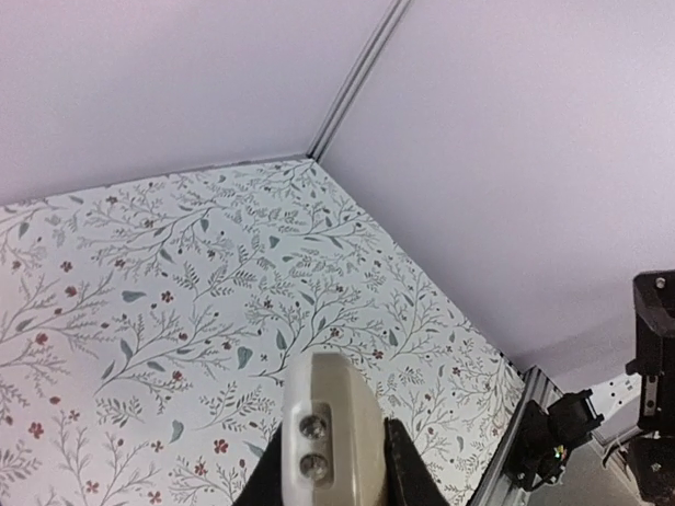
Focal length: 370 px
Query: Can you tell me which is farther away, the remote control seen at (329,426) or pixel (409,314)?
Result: pixel (409,314)
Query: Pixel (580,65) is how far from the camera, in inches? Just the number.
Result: 20.5
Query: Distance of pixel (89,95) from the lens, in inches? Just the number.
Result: 15.6
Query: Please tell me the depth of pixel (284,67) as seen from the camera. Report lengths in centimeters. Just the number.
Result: 62.9
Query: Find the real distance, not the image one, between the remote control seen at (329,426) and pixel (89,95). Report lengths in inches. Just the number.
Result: 20.8
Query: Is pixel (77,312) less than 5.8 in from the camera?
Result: no
